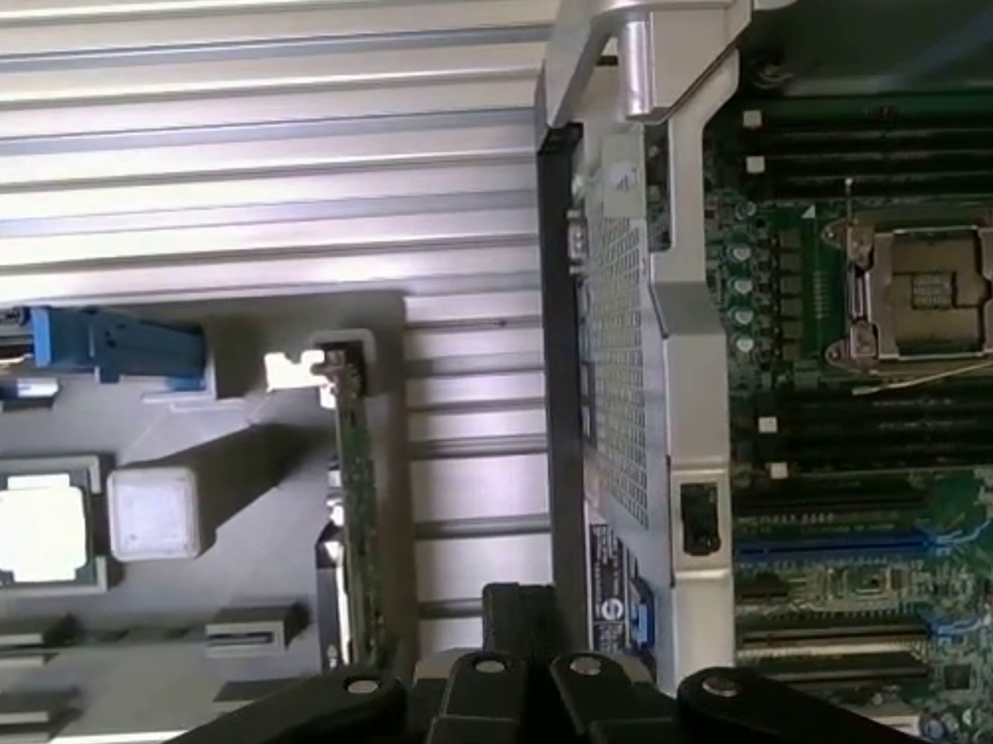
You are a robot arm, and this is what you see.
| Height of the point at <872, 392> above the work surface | 2.6 cm |
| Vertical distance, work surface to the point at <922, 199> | 2.1 cm |
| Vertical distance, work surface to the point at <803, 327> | 2.2 cm |
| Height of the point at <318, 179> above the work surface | 0.0 cm |
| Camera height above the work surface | 37.9 cm |
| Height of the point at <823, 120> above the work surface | 2.3 cm |
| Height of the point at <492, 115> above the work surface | 0.0 cm |
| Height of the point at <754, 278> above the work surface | 2.3 cm |
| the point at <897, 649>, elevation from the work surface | 2.2 cm |
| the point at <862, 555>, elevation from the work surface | 2.2 cm |
